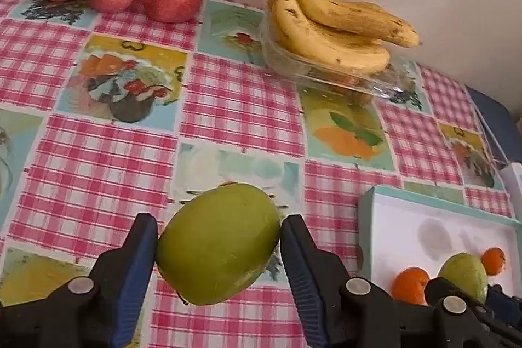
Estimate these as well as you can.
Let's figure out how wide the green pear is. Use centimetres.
4.9 cm
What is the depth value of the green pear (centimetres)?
10.6 cm
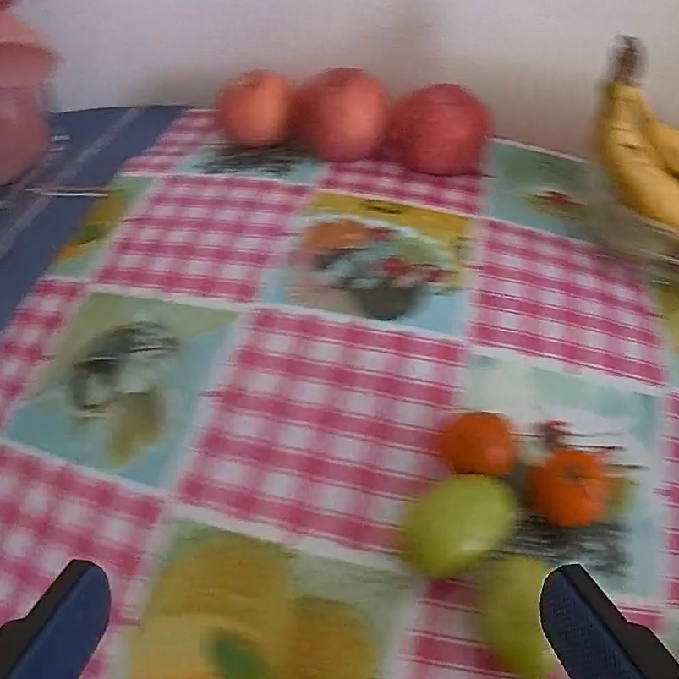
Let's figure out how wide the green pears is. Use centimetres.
3.7 cm
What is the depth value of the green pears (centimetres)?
19.6 cm
